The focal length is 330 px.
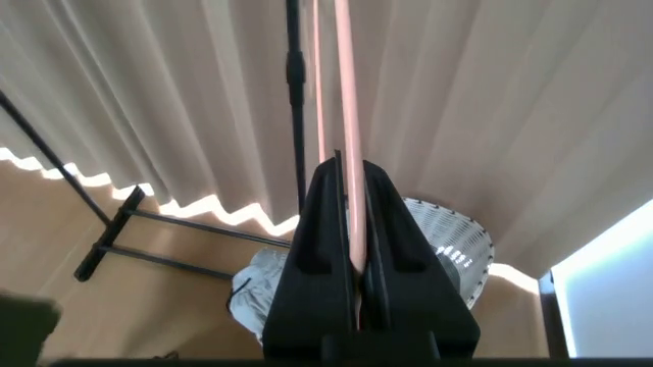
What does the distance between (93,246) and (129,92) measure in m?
0.65

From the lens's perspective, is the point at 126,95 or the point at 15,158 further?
the point at 15,158

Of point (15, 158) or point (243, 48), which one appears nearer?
point (243, 48)

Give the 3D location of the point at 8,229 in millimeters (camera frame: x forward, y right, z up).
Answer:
(1237, -1214, -172)

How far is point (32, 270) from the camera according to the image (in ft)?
3.75

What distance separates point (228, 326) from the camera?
105.0 centimetres

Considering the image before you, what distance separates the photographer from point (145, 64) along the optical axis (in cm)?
80.1

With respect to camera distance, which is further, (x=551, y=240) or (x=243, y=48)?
(x=551, y=240)

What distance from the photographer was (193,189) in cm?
122.1

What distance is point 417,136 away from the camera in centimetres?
79.2

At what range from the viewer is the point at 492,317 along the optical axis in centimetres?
111.0

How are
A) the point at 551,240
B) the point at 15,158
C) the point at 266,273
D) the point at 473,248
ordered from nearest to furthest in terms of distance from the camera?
the point at 266,273 → the point at 473,248 → the point at 551,240 → the point at 15,158

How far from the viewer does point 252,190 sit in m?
1.14

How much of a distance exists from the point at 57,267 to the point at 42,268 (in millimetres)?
55

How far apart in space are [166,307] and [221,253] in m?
0.24

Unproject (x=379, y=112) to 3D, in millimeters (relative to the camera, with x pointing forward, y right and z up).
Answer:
(765, 124, 168)

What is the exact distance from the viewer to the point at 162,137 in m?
1.01

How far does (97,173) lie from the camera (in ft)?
3.99

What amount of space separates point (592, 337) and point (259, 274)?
3.039ft

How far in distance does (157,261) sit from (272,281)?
0.74 meters

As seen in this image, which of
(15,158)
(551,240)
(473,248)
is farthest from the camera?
(15,158)

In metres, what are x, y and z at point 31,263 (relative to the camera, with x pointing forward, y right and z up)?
(1.157, -1.055, -0.282)

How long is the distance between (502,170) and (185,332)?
104.8 cm
